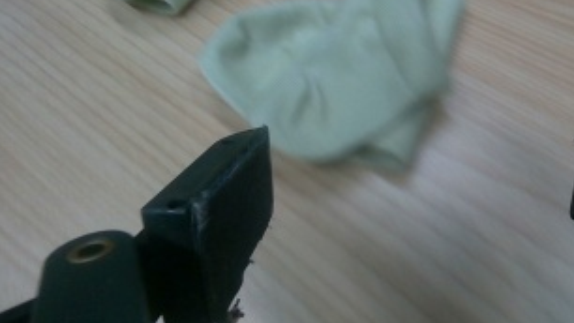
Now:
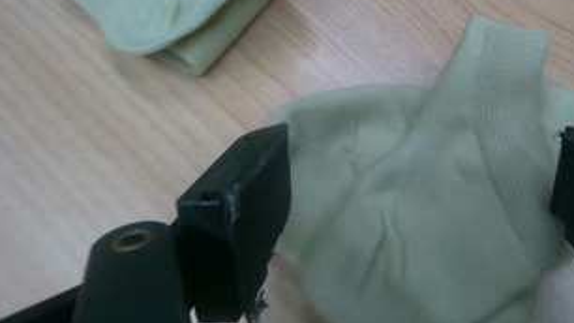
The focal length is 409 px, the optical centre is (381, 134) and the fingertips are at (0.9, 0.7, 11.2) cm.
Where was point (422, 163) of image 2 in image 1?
[337, 43]
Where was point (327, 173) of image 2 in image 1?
[271, 66]
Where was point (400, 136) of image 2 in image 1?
[322, 30]
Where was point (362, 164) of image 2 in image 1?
[297, 55]
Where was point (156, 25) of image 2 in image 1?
out of view
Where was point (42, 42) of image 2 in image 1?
[57, 6]
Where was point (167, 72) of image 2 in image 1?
[152, 16]
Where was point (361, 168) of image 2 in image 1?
[295, 57]
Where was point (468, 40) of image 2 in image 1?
out of view
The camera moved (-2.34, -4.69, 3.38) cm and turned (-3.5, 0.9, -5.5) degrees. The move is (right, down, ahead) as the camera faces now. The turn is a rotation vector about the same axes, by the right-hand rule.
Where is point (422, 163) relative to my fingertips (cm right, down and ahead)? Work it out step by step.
Same point in image 1: (337, 43)
Lens distortion: small
With the camera's turn undone = (337, 43) rotated by (3.5, -0.9, 5.5) degrees = (340, 12)
Parallax in y = 12 - 163 = -151 px
Pixels from centre = 12 - 134 = -122 px
Depth = (focal length × move down - pixels from centre × move ahead) / parallax = (409 × (-4.69) - (-122) × 3.38) / (-151) = (-1918.21 - (-412.36)) / (-151) = -1505.85 / (-151) = 10.0 cm
Right of the camera = (x - centre x) × depth / focal length = (422 - 381) × 10.0 / 409 = 1.0 cm
Down from the camera = (y - centre y) × depth / focal length = (163 - 134) × 10.0 / 409 = 0.7 cm
Offset = (right, down, depth) - fingertips = (1.0, 0.7, 10.0) - (0.9, 0.7, 11.2) = (0.1, 0.0, -1.2) cm
Would closing now pinch that exact spot? yes
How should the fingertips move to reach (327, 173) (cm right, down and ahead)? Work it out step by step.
Same point in image 1: (271, 66)
Lens distortion: small
With the camera's turn undone = (271, 66) rotated by (3.5, -0.9, 5.5) degrees = (271, 29)
Parallax in y = 29 - 173 = -144 px
Pixels from centre = 29 - 134 = -105 px
Depth = (focal length × move down - pixels from centre × move ahead) / parallax = (409 × (-4.69) - (-105) × 3.38) / (-144) = (-1918.21 - (-354.9)) / (-144) = -1563.31 / (-144) = 10.9 cm
Right of the camera = (x - centre x) × depth / focal length = (327 - 381) × 10.9 / 409 = -1.4 cm
Down from the camera = (y - centre y) × depth / focal length = (173 - 134) × 10.9 / 409 = 1.0 cm
Offset = (right, down, depth) - fingertips = (-1.4, 1.0, 10.9) - (0.9, 0.7, 11.2) = (-2.3, 0.3, -0.3) cm
Would closing now pinch that exact spot? maybe
